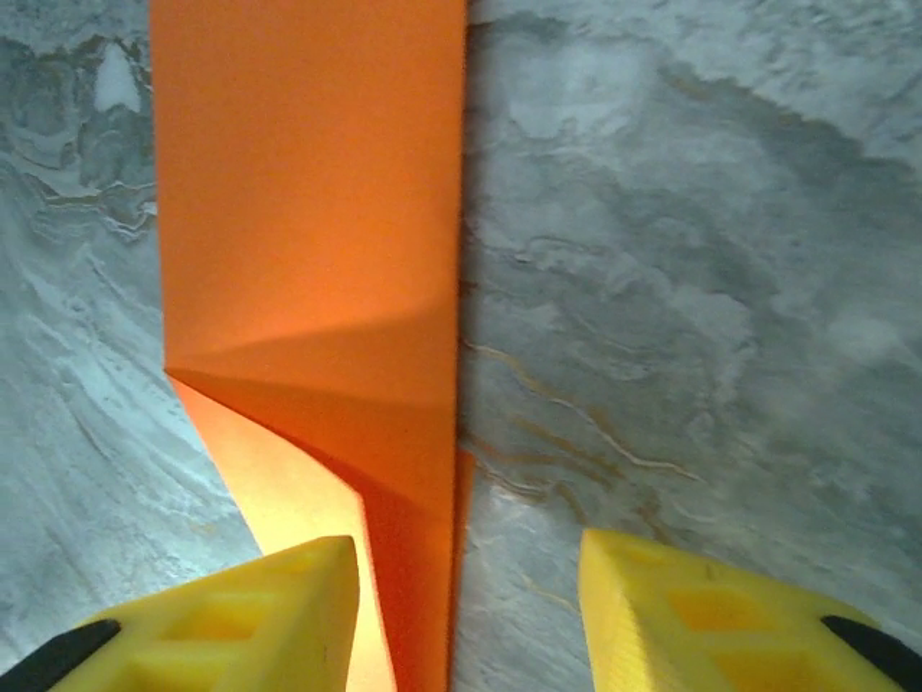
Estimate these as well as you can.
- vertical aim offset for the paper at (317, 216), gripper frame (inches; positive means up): 1.8
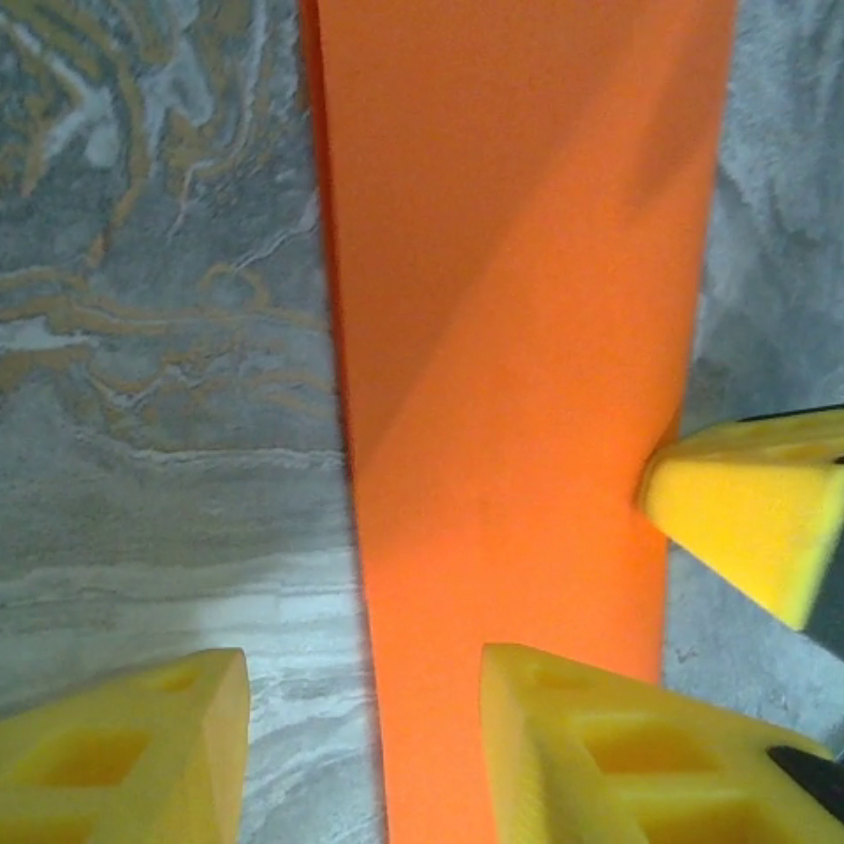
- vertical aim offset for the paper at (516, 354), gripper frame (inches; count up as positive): 1.2
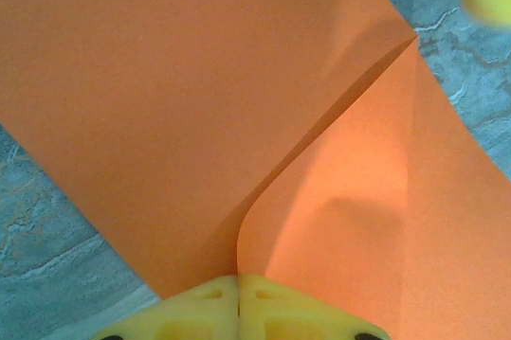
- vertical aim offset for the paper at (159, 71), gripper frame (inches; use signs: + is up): 2.0
